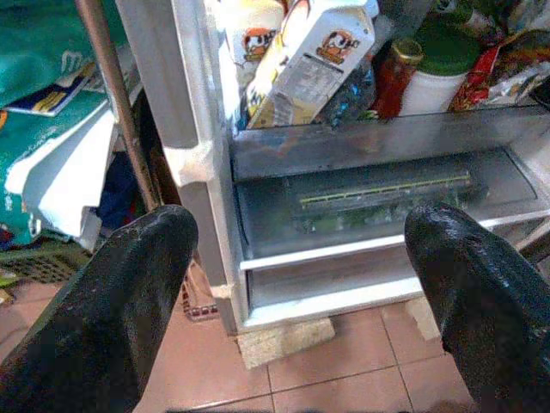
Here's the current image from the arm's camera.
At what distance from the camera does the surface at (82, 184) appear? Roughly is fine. 16 inches.
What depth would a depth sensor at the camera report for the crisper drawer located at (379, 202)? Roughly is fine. 20 inches.
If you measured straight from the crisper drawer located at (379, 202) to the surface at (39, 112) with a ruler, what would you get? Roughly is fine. 18 inches.
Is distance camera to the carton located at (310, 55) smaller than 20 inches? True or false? True.
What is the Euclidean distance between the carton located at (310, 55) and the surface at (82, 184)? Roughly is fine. 11 inches.
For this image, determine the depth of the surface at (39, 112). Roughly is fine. 16 inches.
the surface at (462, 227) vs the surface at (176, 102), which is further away The surface at (176, 102).
